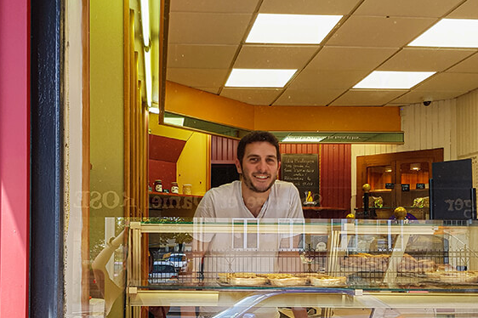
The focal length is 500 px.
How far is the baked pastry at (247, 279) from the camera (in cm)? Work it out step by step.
Opposite edges: (225, 279), (268, 280)
Physical size ≈ 19.0 cm
Apparent size = √((268 - 225)² + (280 - 279)²) = 43 px
Depth = focal length · physical size / apparent size = 500 · 19.0 / 43 = 220.9 cm
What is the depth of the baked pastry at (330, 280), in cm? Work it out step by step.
Opposite edges: (309, 280), (346, 280)
Physical size ≈ 16.8 cm
Apparent size = 346 - 309 = 37 px
Depth = focal length · physical size / apparent size = 500 · 16.8 / 37 = 227.0 cm
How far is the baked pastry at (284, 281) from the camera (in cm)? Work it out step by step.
Opposite edges: (267, 280), (307, 280)
Physical size ≈ 17.9 cm
Apparent size = 307 - 267 = 40 px
Depth = focal length · physical size / apparent size = 500 · 17.9 / 40 = 223.8 cm
